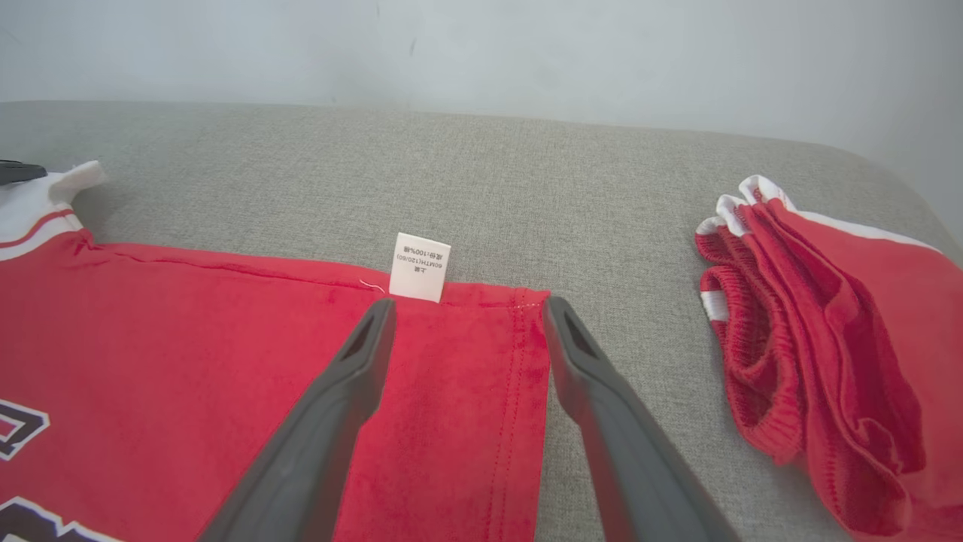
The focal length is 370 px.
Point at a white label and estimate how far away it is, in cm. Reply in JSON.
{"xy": [420, 269], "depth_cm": 17.6}
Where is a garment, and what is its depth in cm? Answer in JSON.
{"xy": [189, 339], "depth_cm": 17.6}
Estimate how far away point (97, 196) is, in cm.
24.4
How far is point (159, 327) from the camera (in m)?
0.179
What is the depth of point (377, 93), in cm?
46.2
